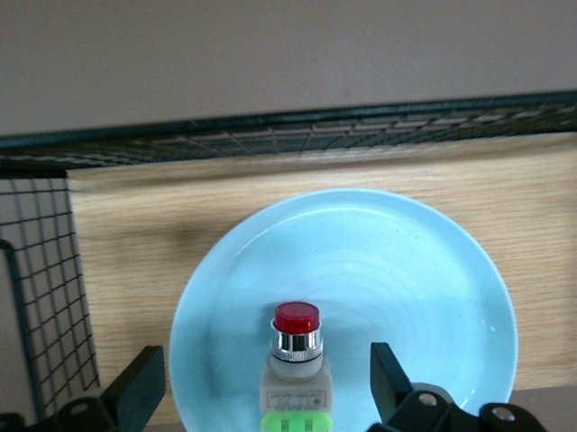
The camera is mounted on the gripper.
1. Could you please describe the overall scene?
A light blue plate rests on a pale wood-grain surface bordered by dark wire mesh at the top and left. A device with a red cap, a silver ring and a bright green lower part appears in front of the plate. Black gripper fingers extend into view from the bottom of the image.
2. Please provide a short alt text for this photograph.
A robotic gripper is seen above a round plate on a wooden surface beside dark wire mesh.
3. Estimate how far from the lens the red button at pixel (297, 360) is. [metres]
0.18
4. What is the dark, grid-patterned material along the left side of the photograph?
Black wire mesh
